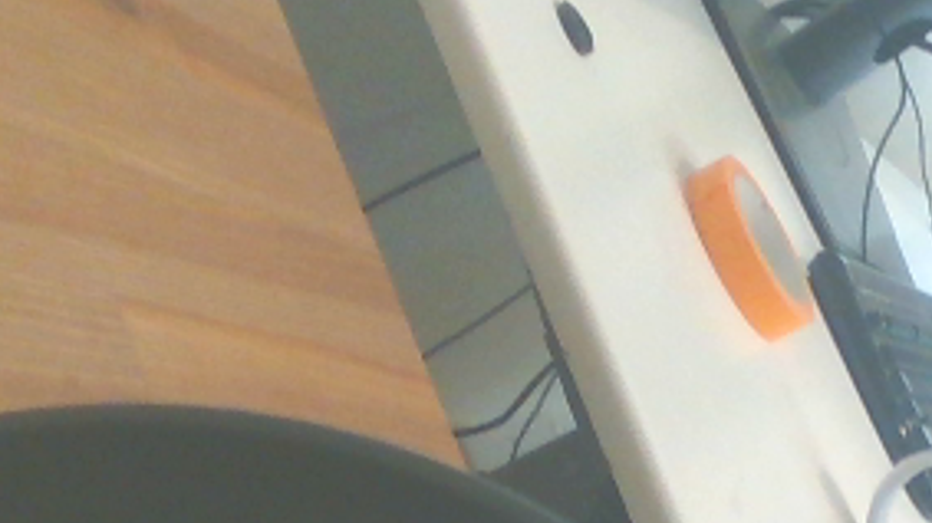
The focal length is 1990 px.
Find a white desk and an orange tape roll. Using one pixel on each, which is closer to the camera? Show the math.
White desk: at (601, 166), depth ≈ 98.2 cm
Orange tape roll: at (755, 245), depth ≈ 109.7 cm
Depths: 98.2 < 109.7
Closer: white desk
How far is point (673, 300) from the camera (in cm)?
99.1
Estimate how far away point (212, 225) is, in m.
0.611
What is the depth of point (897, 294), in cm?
148.3
